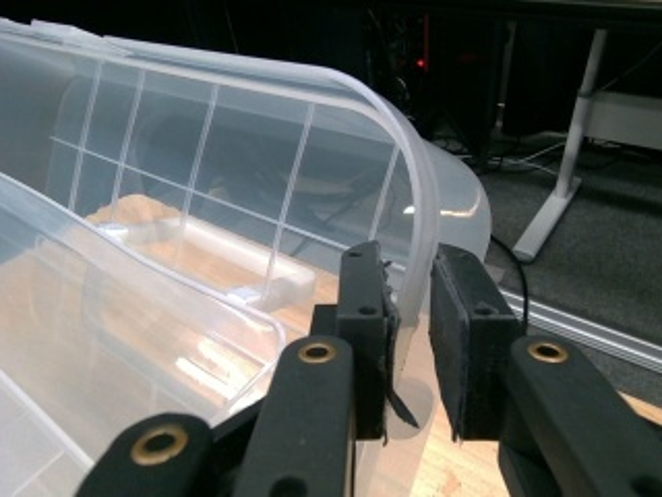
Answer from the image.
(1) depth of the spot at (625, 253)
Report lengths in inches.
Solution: Approx. 51.1in
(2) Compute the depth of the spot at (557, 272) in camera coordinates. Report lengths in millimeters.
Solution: Approx. 1281mm
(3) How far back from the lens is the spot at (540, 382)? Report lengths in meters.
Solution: Approx. 0.061m
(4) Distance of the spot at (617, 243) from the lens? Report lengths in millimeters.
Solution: Approx. 1336mm
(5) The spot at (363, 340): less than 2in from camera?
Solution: No
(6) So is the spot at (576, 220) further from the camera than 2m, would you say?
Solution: No
